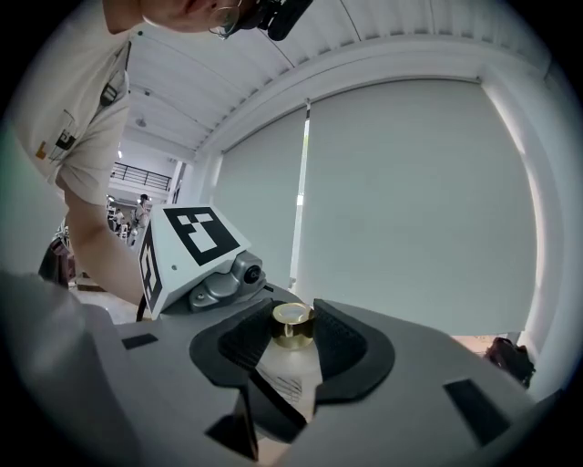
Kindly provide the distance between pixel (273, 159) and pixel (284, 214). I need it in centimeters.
66 centimeters
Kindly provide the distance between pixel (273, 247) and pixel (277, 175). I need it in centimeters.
69 centimeters
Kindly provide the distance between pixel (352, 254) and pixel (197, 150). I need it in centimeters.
371 centimeters
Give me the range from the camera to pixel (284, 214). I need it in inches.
46 inches.
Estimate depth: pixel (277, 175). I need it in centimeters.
It's about 128 centimeters away.
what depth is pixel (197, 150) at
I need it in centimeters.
It's about 257 centimeters away.
